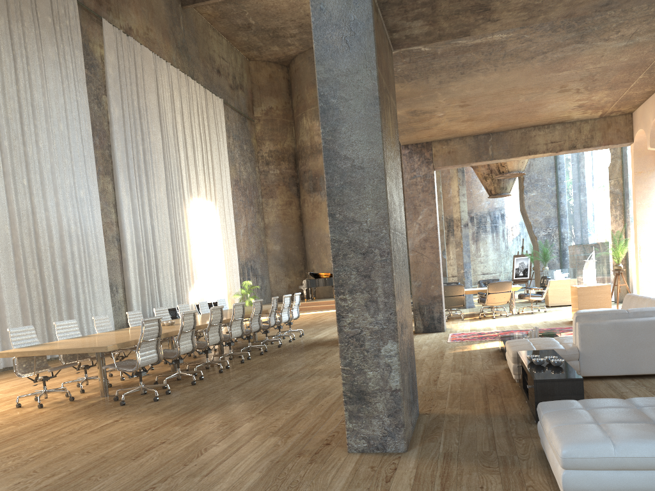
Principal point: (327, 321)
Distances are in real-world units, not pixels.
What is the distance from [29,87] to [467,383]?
11.6m

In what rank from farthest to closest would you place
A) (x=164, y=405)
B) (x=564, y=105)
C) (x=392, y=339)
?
(x=564, y=105) → (x=164, y=405) → (x=392, y=339)

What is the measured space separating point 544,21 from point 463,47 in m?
2.09

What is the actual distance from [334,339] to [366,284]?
313 inches

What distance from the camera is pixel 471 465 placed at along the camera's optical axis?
12.3ft

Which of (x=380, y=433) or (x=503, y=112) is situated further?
(x=503, y=112)

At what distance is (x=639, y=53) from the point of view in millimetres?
7245

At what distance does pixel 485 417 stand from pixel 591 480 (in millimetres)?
1954

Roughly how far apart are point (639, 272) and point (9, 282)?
40.5 feet

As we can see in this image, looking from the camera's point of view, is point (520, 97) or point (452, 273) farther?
point (452, 273)

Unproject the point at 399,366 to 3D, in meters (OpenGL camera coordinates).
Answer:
(0.52, -0.33, -4.07)

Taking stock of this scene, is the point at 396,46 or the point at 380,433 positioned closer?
the point at 380,433

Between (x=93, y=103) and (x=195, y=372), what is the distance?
32.9 ft

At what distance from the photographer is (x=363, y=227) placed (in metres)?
4.04

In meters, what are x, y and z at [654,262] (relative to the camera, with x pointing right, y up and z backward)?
(6.13, 1.11, -10.56)

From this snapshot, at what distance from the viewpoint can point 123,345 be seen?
668cm

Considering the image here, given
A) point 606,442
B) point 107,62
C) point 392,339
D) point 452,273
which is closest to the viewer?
point 606,442

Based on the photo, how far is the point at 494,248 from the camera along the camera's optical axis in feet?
78.9

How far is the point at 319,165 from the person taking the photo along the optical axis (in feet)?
84.0

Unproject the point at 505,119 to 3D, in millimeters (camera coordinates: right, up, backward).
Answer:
(3170, 3601, -10003)

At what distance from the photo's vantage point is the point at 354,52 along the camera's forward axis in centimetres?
394

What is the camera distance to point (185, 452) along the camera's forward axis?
15.1 feet

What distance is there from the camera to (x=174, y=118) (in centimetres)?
1847
